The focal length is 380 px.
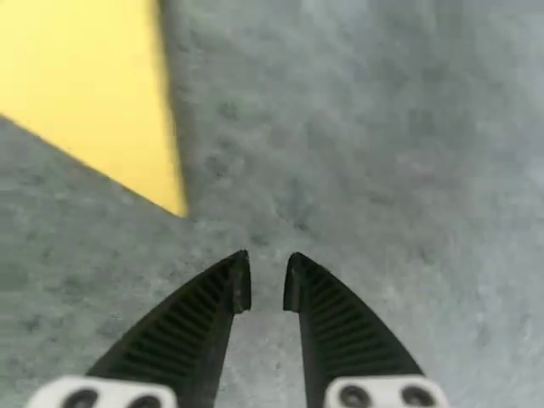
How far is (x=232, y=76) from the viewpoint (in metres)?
0.112

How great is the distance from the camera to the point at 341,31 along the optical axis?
11.4 cm

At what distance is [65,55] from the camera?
0.097 meters

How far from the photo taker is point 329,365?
0.274ft

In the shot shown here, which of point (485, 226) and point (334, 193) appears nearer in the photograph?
point (334, 193)

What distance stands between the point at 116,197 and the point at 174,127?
0.092ft

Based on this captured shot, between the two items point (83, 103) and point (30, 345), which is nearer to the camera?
point (83, 103)

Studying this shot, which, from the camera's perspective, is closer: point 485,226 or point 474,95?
point 474,95

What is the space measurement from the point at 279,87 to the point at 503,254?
0.443 ft

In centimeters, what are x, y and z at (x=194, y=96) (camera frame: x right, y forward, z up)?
(-2.5, 11.1, 3.1)

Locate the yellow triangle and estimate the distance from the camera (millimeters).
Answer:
[86, 94], 103 millimeters

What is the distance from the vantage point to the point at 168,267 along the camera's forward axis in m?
0.132

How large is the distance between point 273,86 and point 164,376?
0.272 ft

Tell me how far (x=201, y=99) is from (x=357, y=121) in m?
0.052

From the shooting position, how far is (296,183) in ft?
0.435

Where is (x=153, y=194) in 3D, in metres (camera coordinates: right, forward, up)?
(-0.040, 0.120, 0.003)

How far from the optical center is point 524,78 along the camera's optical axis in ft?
0.453

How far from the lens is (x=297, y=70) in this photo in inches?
4.55
